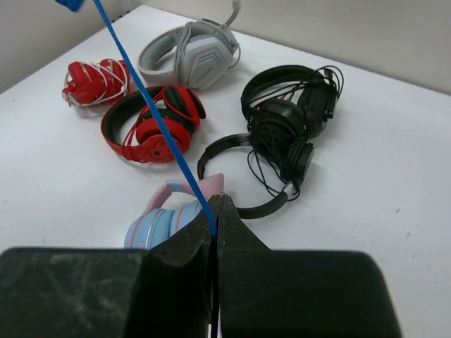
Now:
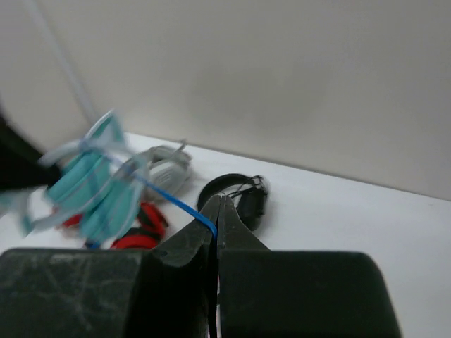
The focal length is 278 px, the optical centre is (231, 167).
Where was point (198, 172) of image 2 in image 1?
[244, 63]
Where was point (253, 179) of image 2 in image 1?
[319, 71]
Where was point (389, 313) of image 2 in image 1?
on the gripper
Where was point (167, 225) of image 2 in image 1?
[203, 117]
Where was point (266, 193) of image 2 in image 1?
[336, 92]
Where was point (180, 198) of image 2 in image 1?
[220, 90]
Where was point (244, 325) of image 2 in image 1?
on the gripper
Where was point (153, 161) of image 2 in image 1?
[192, 35]
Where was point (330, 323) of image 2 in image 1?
on the gripper
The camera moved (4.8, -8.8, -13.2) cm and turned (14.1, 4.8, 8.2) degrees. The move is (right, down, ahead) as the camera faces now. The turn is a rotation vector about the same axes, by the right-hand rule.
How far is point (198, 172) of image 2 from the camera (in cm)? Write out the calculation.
Match in image 1: (244, 63)
Lens distortion: small
Without the rotation = (244, 63) rotated by (-14.1, -4.8, -8.2) degrees = (211, 136)
Parallax in y = 136 - 172 = -36 px
Pixels from centre = 136 - 167 = -31 px
Depth = (focal length * move down - pixels from centre * move ahead) / parallax = (278 * (-8.8) - (-31) * (-13.2)) / (-36) = (-2446.4 - 409.2) / (-36) = -2855.6 / (-36) = 79.3 cm
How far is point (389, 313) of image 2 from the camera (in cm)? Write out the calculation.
Match in image 1: it moves with the camera, so can't triangulate
Depth by eye: about 3.0 cm
